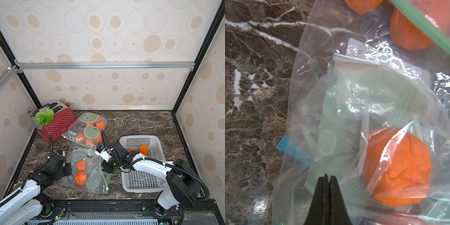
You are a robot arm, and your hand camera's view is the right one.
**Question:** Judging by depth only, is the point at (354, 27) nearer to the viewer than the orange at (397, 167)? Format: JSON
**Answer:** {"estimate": false}

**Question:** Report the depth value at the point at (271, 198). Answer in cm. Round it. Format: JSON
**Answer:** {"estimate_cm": 12}

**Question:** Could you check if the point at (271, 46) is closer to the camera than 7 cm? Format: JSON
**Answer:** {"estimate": false}

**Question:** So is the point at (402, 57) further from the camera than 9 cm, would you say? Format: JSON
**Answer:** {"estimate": true}

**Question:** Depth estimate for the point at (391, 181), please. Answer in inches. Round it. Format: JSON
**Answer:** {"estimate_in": 4}

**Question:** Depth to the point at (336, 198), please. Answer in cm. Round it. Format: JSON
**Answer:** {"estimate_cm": 7}

